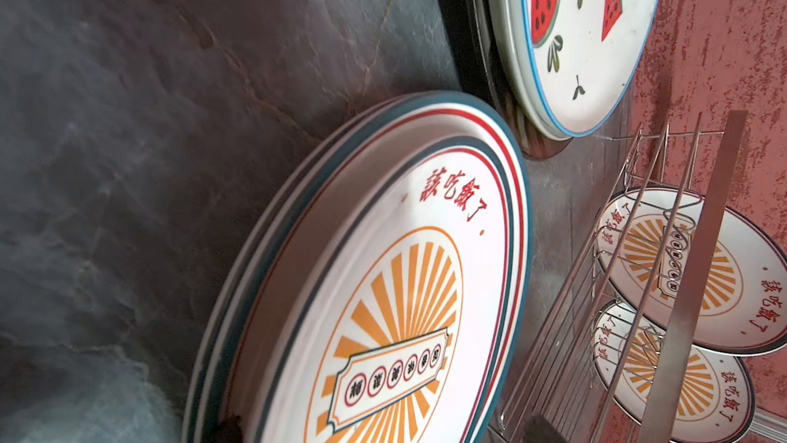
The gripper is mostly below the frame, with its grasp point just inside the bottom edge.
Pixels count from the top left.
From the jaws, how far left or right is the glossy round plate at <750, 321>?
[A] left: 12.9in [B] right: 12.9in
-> [B]
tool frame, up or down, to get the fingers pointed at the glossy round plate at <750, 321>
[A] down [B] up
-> [A]
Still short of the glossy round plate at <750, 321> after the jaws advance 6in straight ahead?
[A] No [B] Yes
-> [B]
